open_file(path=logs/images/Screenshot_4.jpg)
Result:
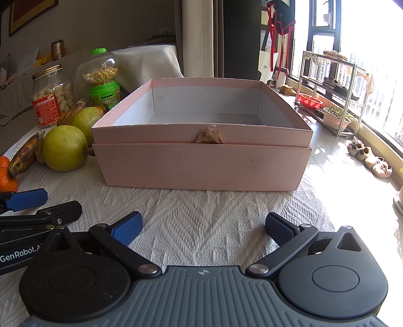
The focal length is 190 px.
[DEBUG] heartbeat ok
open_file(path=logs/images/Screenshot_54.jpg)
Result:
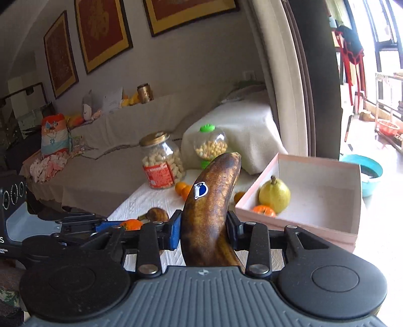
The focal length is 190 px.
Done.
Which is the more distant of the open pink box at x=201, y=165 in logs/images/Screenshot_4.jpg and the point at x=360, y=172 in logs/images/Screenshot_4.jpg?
The point at x=360, y=172 in logs/images/Screenshot_4.jpg sits farther back.
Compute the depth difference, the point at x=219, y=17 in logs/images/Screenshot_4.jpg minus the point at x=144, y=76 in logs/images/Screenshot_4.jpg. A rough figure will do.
My estimate is 11 centimetres.
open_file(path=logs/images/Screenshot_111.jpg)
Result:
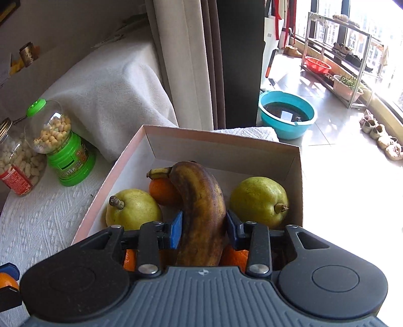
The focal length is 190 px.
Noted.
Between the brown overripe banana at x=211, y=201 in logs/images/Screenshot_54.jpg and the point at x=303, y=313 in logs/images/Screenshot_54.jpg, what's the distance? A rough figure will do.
Somewhere around 9 centimetres.
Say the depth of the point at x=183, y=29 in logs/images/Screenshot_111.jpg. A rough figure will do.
30 centimetres or so.
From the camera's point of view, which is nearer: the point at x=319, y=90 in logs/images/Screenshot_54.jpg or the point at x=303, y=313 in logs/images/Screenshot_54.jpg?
It's the point at x=303, y=313 in logs/images/Screenshot_54.jpg.
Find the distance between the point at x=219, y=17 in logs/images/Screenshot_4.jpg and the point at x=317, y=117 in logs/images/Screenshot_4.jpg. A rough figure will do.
I get 178 centimetres.
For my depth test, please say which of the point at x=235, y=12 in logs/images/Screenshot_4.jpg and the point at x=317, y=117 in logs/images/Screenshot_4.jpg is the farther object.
the point at x=317, y=117 in logs/images/Screenshot_4.jpg
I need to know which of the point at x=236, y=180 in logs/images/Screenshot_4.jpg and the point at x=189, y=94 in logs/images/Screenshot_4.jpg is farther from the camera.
The point at x=189, y=94 in logs/images/Screenshot_4.jpg, by depth.
